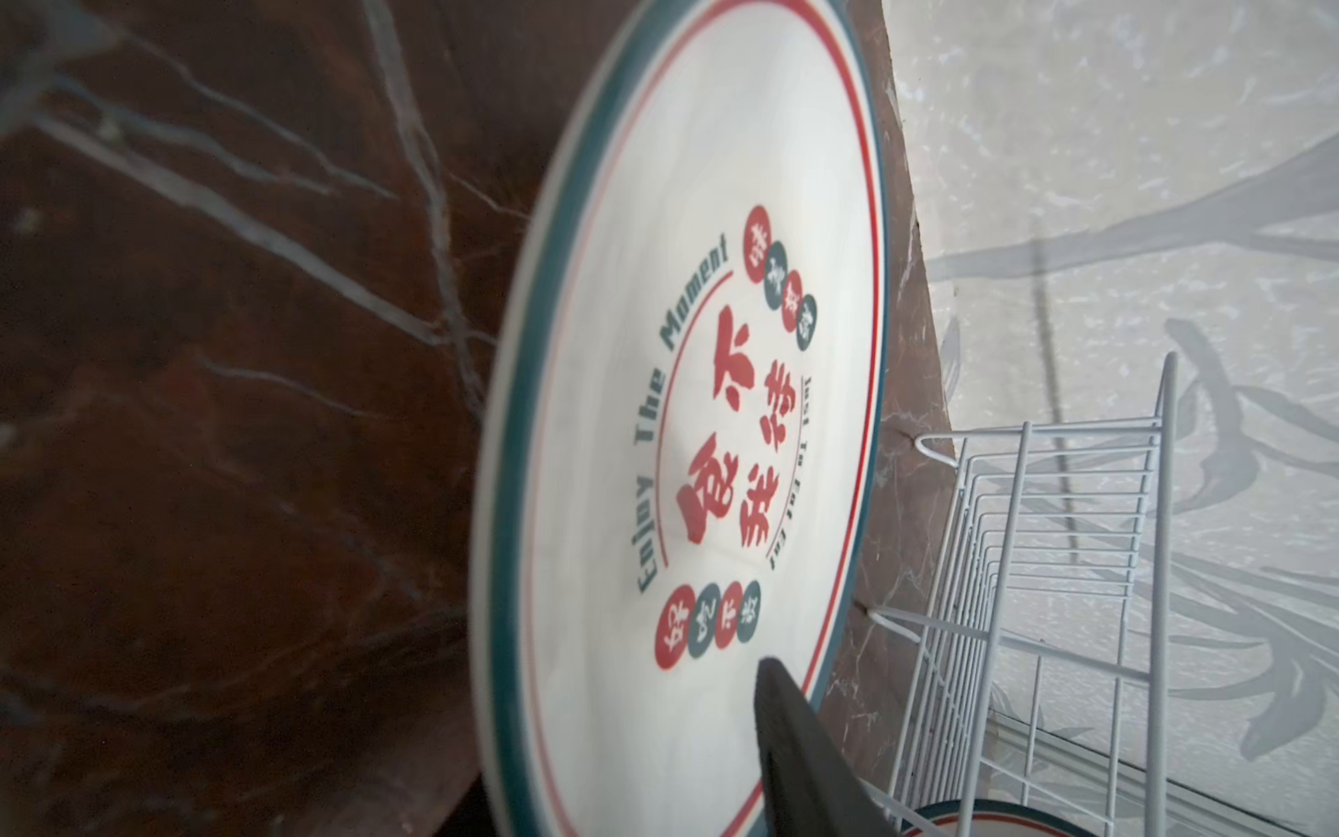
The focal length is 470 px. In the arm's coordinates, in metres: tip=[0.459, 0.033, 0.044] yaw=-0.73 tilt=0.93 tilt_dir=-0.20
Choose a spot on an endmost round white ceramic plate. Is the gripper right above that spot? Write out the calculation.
Endmost round white ceramic plate: pixel (676, 460)
Going straight down, the gripper lands at: (625, 660)
Error right in the image ≈ 0.019 m
Error up in the image ≈ 0.039 m
Image right, in the arm's axes = (cos(yaw), sin(yaw)) = (cos(-0.73), sin(-0.73)) = (0.745, -0.667)
Image up, in the arm's axes = (-sin(yaw), cos(yaw)) = (0.667, 0.745)
Move = error right * image right + error up * image up = 0.019 * (0.745, -0.667) + 0.039 * (0.667, 0.745) = (0.040, 0.016) m
Target = tip + move = (0.459, 0.033) + (0.040, 0.016) = (0.499, 0.049) m
Distance to move = sqrt(0.040^2 + 0.016^2) = 0.043 m
Lined up (within 0.02 m)? 0.043 >= 0.02, so no
